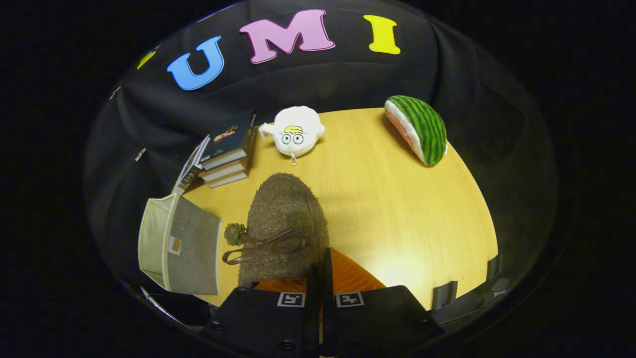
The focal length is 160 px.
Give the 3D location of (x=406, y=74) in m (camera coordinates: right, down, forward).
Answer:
(0.392, -0.604, 0.516)

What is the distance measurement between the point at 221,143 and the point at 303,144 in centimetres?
25.9

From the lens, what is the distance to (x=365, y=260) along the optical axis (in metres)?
0.282

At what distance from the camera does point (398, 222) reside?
315mm

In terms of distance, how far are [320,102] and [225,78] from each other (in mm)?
465

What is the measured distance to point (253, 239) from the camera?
12.2 cm

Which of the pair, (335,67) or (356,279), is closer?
(356,279)

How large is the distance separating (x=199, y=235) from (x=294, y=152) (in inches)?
14.12

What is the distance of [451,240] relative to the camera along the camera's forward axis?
0.848ft

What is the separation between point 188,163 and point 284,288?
25.46 inches

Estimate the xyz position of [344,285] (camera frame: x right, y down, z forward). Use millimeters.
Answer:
(13, 69, 81)

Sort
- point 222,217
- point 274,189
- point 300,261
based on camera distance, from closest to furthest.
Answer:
point 300,261 < point 274,189 < point 222,217

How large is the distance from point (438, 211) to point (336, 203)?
24.9 cm

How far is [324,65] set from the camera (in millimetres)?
488

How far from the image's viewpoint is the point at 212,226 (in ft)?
1.134

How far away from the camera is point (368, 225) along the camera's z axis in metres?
0.325

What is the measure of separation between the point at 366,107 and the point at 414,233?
0.687 meters

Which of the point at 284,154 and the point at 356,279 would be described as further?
the point at 284,154

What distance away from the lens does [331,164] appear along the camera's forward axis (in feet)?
1.447

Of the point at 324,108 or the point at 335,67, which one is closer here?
the point at 335,67

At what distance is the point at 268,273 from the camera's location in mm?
96

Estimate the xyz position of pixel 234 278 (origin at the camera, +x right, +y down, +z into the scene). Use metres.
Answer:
(-0.216, 0.259, 0.289)

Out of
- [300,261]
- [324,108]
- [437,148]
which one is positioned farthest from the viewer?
[324,108]
